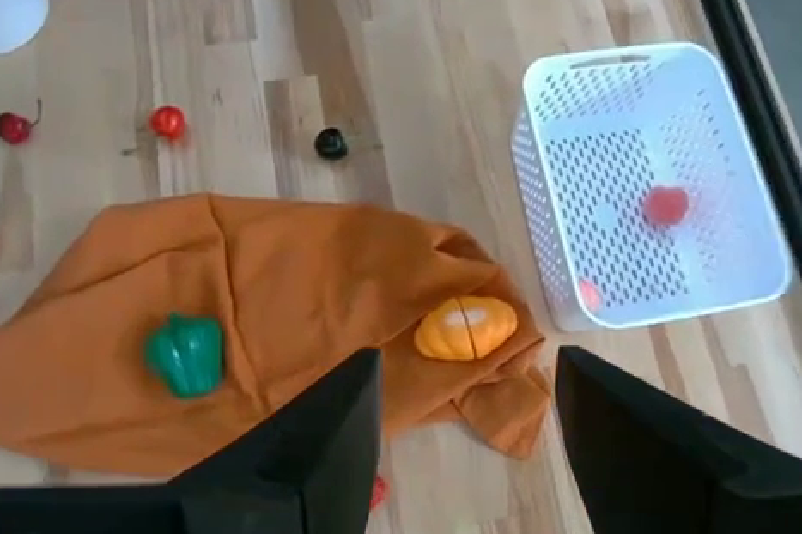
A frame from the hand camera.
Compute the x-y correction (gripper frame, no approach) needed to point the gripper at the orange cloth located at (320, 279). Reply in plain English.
To line the gripper up with the orange cloth located at (320, 279) in its own frame, it should move 0.090 m left and 0.094 m down.
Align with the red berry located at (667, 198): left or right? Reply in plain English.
To center on the red berry located at (667, 198), the arm must translate right.
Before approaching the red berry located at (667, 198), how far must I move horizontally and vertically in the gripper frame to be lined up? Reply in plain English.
In the gripper's frame, pointing the fingers straight at the red berry located at (667, 198) calls for a shift of 0.176 m right and 0.041 m down.
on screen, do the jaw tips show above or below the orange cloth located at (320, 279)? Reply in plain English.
In the photo, the jaw tips are below the orange cloth located at (320, 279).
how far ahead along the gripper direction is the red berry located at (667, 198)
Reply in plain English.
The forward offset of the red berry located at (667, 198) from the gripper's fingertips along the gripper's pointing direction is 0.329 m.
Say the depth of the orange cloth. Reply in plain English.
The orange cloth appears at a camera distance of 0.416 m.
